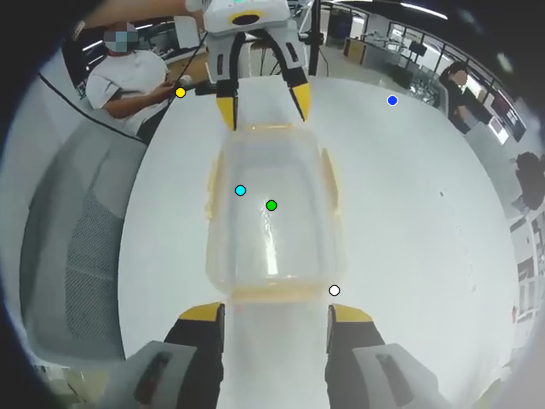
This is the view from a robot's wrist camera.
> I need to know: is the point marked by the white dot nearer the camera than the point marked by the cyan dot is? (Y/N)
Y.
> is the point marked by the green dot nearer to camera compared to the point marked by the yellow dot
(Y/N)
Y.
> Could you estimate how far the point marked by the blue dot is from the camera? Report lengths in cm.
40.7
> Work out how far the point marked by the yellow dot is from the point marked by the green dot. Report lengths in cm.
89.5
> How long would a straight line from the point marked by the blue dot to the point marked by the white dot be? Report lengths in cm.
62.8
